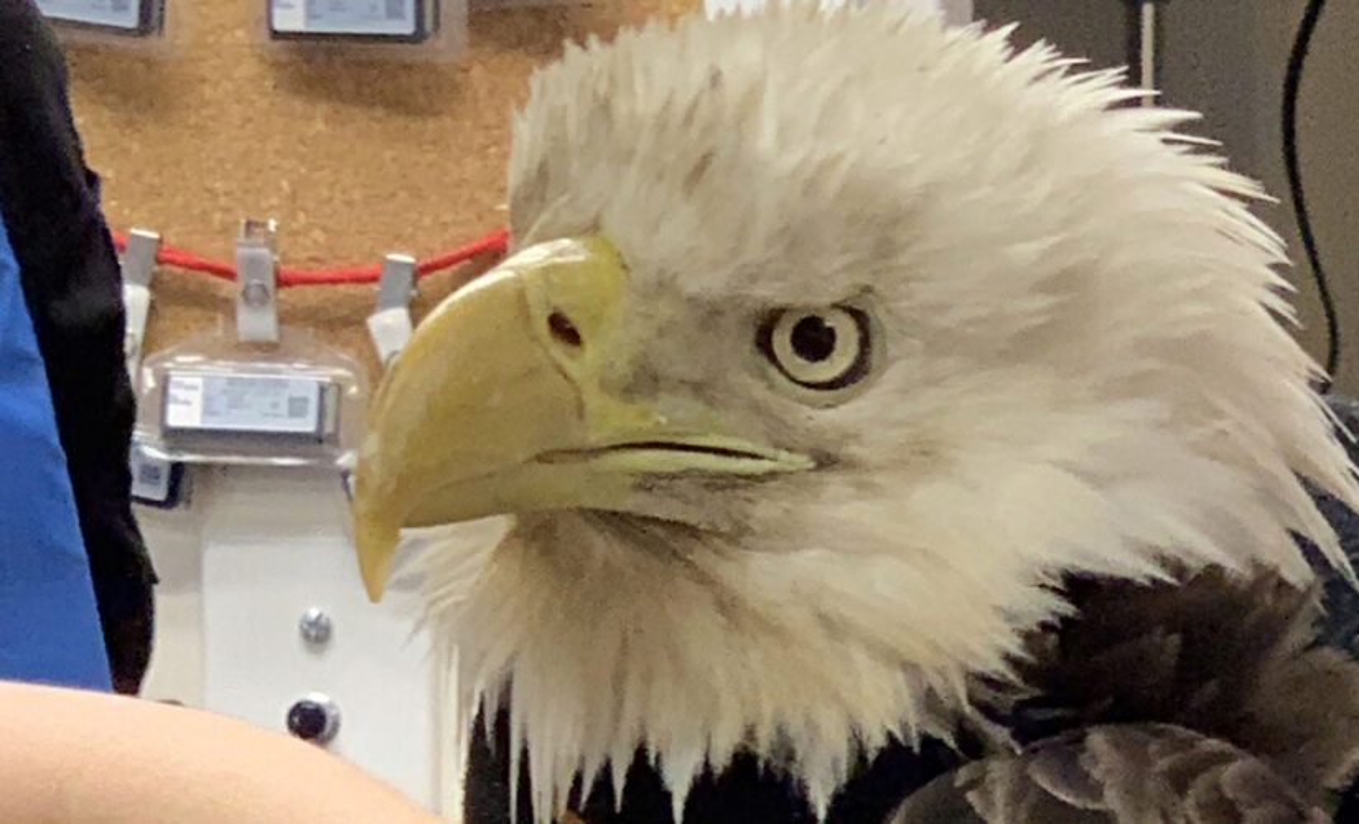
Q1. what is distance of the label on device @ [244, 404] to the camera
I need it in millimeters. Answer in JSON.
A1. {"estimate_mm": 722}

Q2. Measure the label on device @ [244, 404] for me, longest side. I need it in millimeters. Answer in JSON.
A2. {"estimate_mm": 43}

